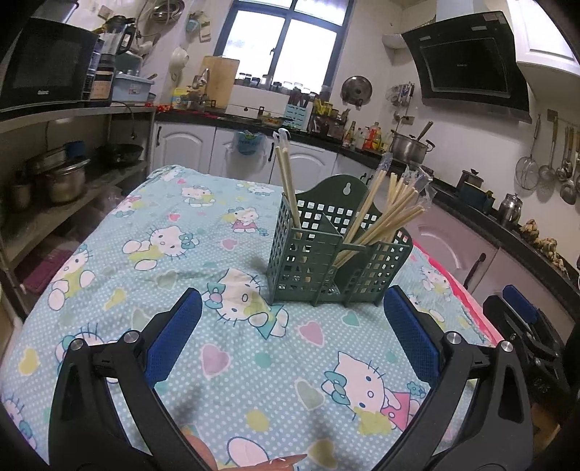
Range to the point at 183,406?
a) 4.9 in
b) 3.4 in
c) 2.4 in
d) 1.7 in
a
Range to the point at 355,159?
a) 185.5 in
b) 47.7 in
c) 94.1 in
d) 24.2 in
b
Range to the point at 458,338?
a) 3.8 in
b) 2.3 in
b
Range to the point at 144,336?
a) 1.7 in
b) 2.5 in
b
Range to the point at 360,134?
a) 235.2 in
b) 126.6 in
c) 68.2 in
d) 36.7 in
c
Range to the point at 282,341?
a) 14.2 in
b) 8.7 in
b
